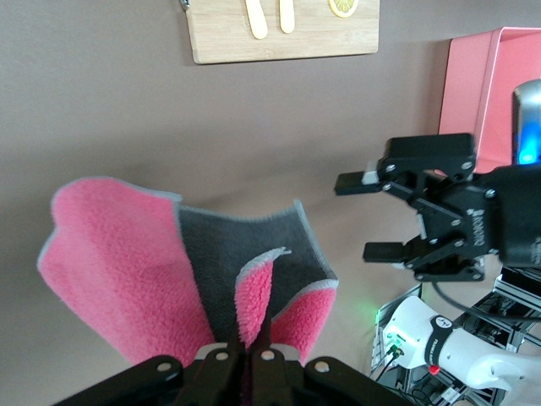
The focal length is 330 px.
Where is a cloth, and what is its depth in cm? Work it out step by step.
Pixel: (161, 274)
Edges: (38, 259), (334, 297)
Apparent size = sqrt((334 - 38)^2 + (297 - 259)^2) = 298 px
Physical size ≈ 17.9 cm
Depth = focal length * physical size / apparent size = 330 * 17.9 / 298 = 19.8 cm
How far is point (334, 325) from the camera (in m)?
0.772
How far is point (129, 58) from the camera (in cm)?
38.2
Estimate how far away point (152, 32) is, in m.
0.388
